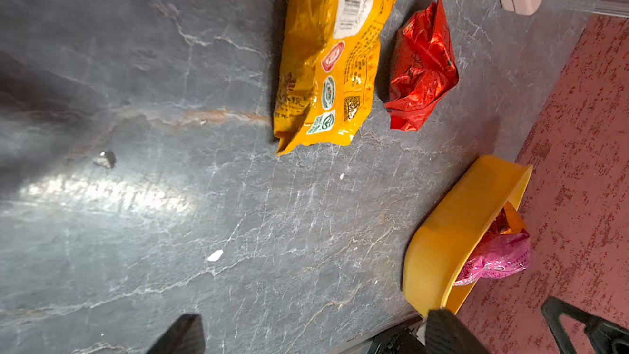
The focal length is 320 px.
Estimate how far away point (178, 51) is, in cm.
12.1
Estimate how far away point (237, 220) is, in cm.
17.6
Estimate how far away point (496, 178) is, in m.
0.43
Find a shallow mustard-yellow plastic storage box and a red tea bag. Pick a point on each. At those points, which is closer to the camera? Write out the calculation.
Shallow mustard-yellow plastic storage box: pixel (491, 184), depth: about 41.8 cm
Red tea bag: pixel (425, 73), depth: about 19.8 cm
Depths: 19.8 < 41.8
Answer: red tea bag
